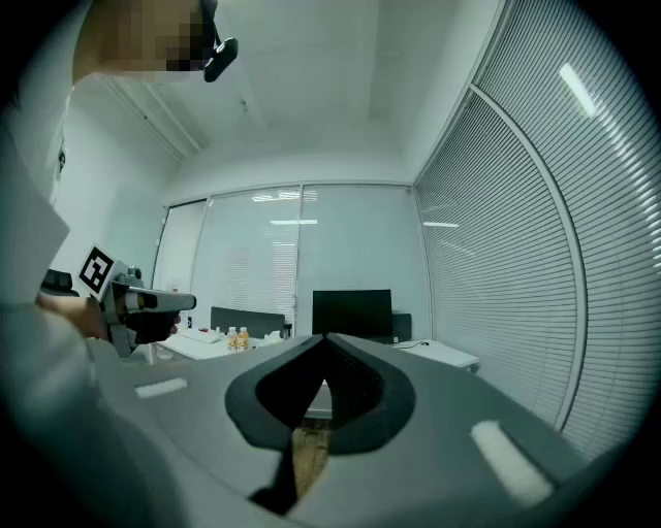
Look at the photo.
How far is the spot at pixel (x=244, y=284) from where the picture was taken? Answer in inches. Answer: Approx. 55.7 inches.
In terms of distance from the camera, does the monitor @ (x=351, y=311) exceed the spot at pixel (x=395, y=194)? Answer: No.
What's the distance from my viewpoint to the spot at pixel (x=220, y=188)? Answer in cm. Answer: Approx. 168.2 centimeters.
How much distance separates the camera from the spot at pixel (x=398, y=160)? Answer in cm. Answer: Approx. 161.9 centimeters.
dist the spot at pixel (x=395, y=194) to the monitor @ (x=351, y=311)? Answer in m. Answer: Approx. 1.298 meters.
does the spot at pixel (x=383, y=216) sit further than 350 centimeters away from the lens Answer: No.
